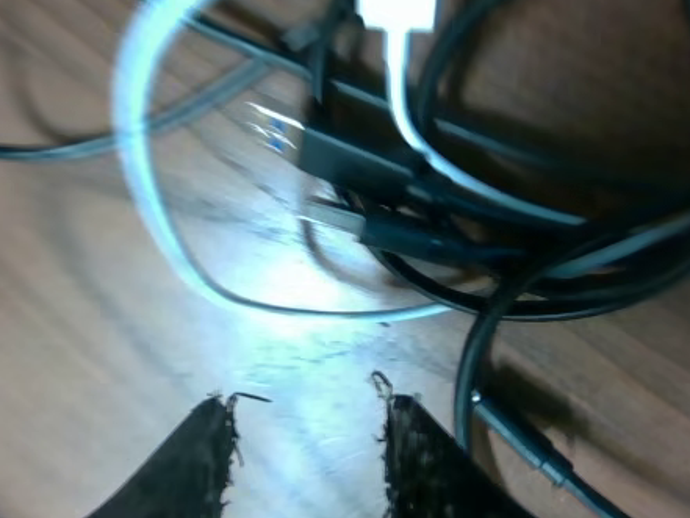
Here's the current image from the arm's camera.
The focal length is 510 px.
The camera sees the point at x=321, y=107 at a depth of 12 centimeters.
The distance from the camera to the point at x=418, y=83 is 12 centimeters.
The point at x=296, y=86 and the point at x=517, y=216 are 6 centimeters apart.
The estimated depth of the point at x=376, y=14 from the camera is 12 centimeters.
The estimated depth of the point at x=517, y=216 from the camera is 12 centimeters.
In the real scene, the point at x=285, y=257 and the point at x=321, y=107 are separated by 4 centimeters, point to point.
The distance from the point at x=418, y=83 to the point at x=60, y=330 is 14 centimeters.
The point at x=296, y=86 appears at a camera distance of 13 centimeters.
